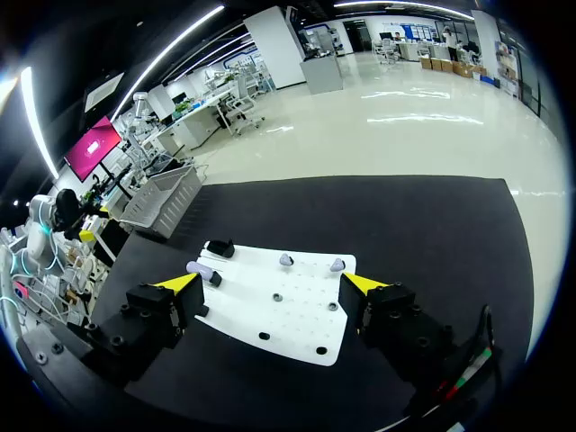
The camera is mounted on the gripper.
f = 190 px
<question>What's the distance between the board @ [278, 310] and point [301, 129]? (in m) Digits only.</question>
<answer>2.50</answer>
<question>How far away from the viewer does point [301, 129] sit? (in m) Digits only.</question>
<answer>2.39</answer>
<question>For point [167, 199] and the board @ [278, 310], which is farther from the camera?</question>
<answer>point [167, 199]</answer>
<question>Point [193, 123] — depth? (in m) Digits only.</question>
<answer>3.51</answer>
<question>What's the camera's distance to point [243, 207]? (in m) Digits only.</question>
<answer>0.43</answer>
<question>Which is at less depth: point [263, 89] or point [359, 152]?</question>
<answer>point [359, 152]</answer>
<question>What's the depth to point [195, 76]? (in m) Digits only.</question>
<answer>4.73</answer>
